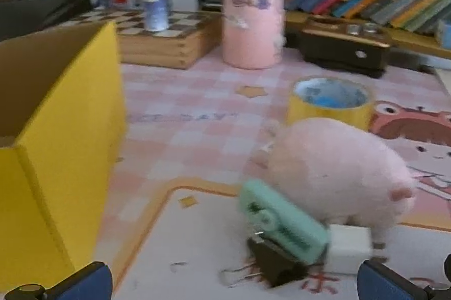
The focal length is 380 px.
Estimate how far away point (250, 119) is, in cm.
40.5
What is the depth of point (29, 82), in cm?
33.8
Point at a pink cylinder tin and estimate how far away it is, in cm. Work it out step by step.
Location: (253, 7)
Edges: (222, 6), (285, 9)
Size in pixels = sqrt((285 - 222)^2 + (9 - 6)^2) = 63 px
Physical size: about 8.4 cm
Distance from the camera = focal length * physical size / size in pixels = 380 * 8.4 / 63 = 50.7 cm
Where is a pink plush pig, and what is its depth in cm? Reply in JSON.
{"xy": [336, 175], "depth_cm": 23.6}
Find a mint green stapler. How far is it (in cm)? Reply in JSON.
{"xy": [282, 224], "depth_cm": 23.5}
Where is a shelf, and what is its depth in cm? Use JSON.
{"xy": [413, 44], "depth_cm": 54.9}
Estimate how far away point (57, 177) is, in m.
0.196
